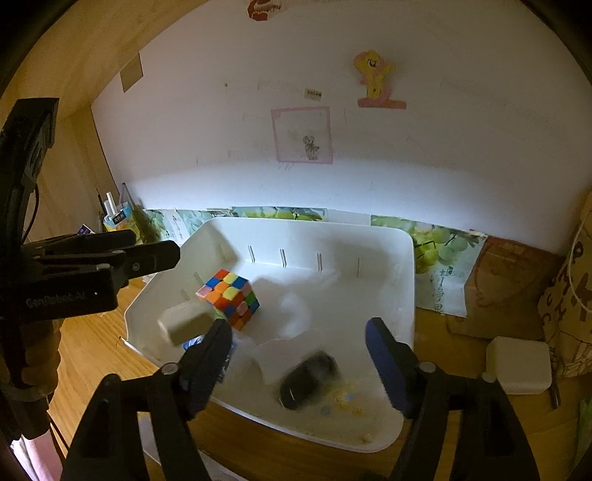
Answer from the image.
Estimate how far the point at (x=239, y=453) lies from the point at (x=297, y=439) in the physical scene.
64 mm

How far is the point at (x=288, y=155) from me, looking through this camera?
263 mm

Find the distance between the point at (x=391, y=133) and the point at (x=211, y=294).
280 mm

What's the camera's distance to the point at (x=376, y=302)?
293 mm

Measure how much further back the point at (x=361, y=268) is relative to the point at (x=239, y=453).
150 mm

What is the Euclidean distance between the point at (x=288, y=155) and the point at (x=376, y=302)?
222 mm

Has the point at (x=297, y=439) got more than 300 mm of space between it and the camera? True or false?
False

